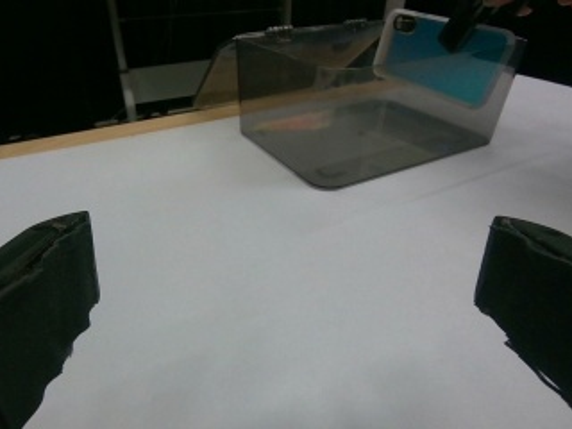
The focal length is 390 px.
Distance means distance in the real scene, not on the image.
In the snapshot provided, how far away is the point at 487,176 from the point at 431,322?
0.651 feet

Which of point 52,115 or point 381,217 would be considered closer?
point 381,217

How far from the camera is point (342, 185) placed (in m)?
0.33

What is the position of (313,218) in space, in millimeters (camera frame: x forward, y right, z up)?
(297, 20, -3)

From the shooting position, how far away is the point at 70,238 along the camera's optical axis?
7.4cm

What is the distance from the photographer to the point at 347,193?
12.92 inches

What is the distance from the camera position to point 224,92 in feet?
1.55

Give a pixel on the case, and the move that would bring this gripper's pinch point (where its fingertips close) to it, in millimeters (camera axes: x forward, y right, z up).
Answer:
[445,59], offset (206, 127, 131)

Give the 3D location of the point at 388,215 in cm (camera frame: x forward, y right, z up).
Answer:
(30.4, 7.7, -0.1)

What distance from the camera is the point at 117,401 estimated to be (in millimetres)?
169

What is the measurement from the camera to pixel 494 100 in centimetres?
38.4

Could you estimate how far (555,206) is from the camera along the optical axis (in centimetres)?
32.4

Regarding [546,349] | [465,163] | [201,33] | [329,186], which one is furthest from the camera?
[201,33]

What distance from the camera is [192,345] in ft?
0.64

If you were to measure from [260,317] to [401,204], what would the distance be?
0.527 feet

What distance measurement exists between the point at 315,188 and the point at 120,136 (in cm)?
23.9

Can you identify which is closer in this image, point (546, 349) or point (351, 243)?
point (546, 349)

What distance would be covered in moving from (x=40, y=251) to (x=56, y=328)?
0.01 meters
